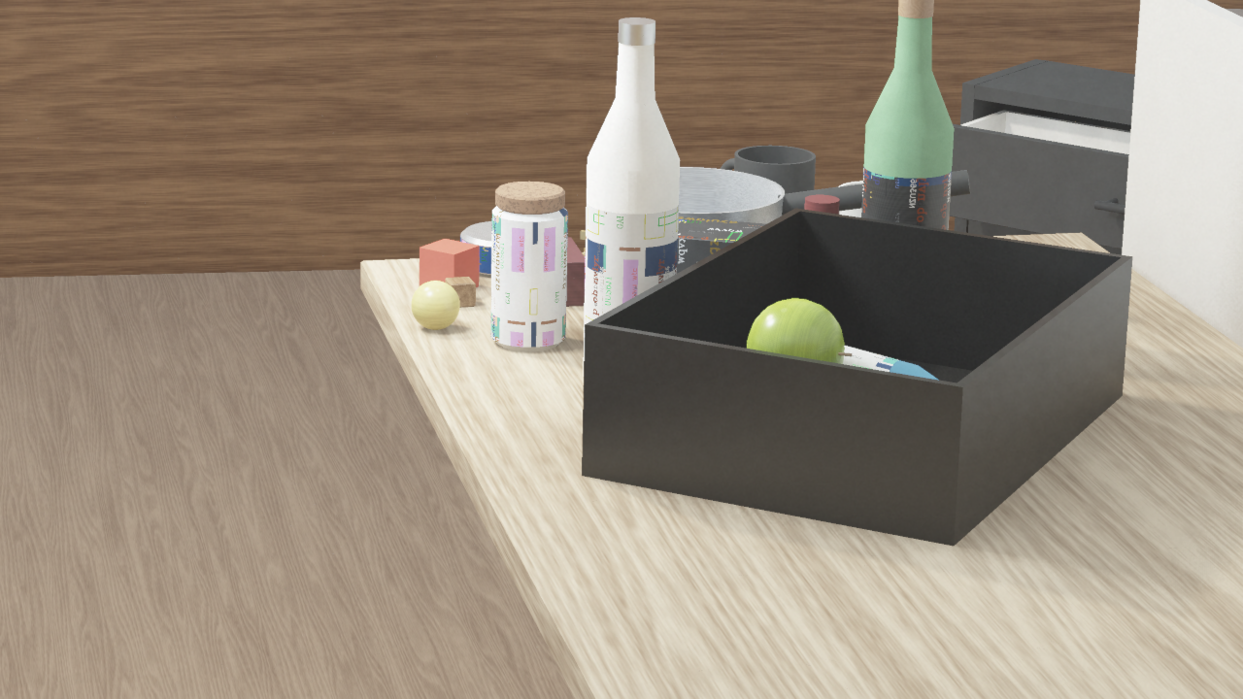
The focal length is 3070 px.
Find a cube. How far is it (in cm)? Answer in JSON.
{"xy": [463, 290], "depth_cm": 274.5}
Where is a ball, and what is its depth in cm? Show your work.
Pixel: (435, 305)
Edges: (418, 322), (452, 288)
Size in the image = sqrt((452 - 418)**2 + (322 - 288)**2) = 48 px
True size ~ 4.1 cm
Depth = focal length * true size / size in the image = 3070 * 4.1 / 48 = 262.2 cm
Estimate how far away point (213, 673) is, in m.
3.84
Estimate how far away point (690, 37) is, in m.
5.59
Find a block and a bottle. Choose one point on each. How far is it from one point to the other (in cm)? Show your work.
Block: at (449, 261), depth ~ 277.7 cm
Bottle: at (630, 184), depth ~ 248.2 cm
Gap across the image ~ 17.2 cm
Depth gap = 277.7 - 248.2 = 29.5 cm
Distance = sqrt(gap across the image**2 + depth gap**2) = sqrt(17.2**2 + 29.5**2) = 34.1 cm
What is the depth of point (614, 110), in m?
2.49
